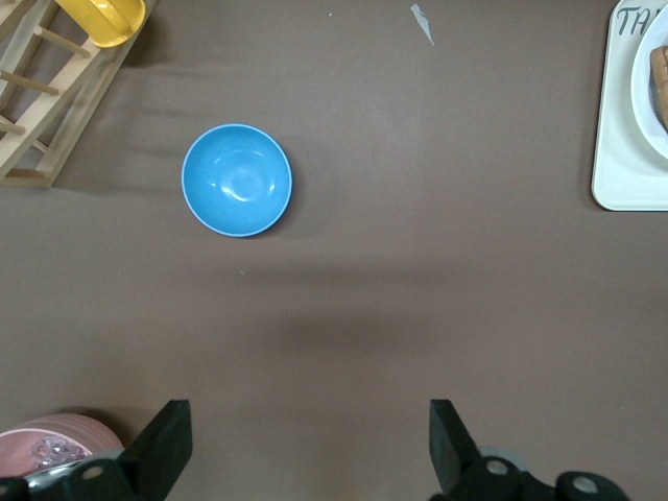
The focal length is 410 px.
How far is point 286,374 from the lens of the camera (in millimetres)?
587

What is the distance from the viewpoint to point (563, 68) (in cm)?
50.8

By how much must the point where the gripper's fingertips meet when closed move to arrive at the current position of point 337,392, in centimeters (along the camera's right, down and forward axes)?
(1.1, 13.9, 42.5)

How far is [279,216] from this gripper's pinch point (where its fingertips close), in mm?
366

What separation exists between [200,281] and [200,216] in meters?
0.11

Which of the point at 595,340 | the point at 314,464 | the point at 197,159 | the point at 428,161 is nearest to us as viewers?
the point at 197,159

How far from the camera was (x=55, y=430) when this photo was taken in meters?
0.53

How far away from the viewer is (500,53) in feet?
1.66

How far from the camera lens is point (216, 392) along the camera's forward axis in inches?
23.43

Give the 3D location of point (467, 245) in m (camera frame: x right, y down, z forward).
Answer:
(0.176, -0.013, 0.549)

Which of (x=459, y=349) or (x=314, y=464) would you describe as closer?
(x=459, y=349)

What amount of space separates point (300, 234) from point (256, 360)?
0.642ft

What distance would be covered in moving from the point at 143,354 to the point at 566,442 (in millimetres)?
637

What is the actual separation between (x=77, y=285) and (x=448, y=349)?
0.54 meters

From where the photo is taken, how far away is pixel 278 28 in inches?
20.02

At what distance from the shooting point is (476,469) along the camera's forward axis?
0.343 ft

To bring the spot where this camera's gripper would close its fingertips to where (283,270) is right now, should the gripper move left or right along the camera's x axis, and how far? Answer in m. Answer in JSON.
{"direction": "left", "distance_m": 0.064}

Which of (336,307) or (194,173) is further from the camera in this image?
(336,307)

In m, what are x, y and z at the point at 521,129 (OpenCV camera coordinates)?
(0.239, -0.163, 0.521)

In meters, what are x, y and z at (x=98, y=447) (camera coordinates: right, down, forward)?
(-0.321, 0.259, 0.539)

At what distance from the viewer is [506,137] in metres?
0.52

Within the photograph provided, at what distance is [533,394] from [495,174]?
1.054 ft

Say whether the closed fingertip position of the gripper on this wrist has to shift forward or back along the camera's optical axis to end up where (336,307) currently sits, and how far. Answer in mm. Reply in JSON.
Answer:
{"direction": "forward", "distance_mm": 404}

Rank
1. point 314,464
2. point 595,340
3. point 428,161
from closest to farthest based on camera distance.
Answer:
point 428,161 → point 595,340 → point 314,464

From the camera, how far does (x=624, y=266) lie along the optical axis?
0.55 metres

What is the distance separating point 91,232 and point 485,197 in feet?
1.78

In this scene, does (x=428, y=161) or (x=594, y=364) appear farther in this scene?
(x=594, y=364)
